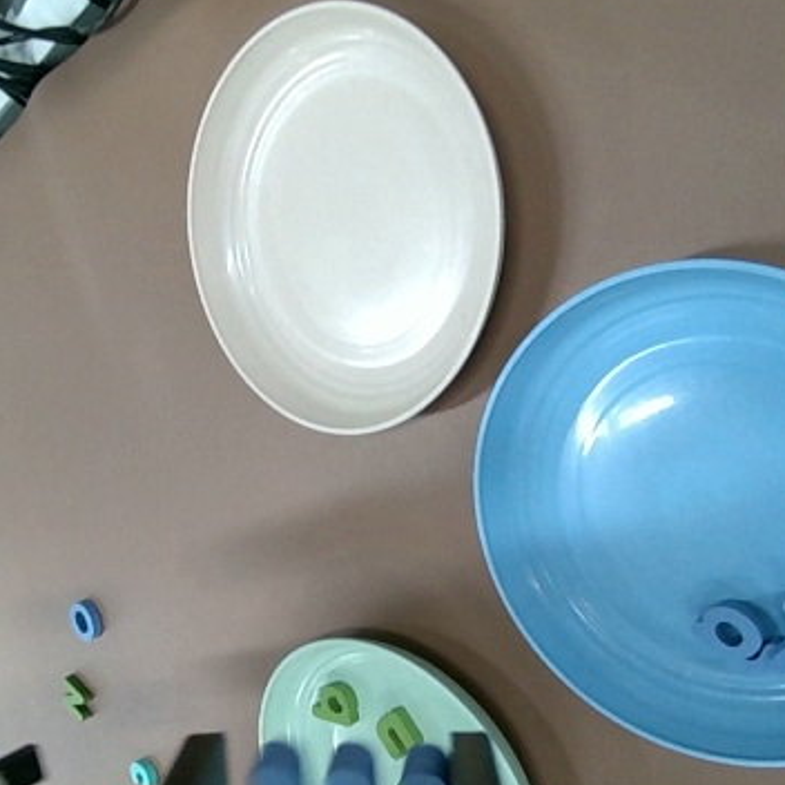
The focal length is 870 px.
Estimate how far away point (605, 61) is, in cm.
33.4
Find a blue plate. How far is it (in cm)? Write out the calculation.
Pixel: (741, 520)
Edge pixels: (741, 264), (741, 763)
Size in pixels = 763 - 264 = 499 px
Real size: about 19.4 cm
Distance from the camera = focal length * real size / size in pixels = 870 * 19.4 / 499 = 33.8 cm
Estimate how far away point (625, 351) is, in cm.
34.7
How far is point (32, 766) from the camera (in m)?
0.48
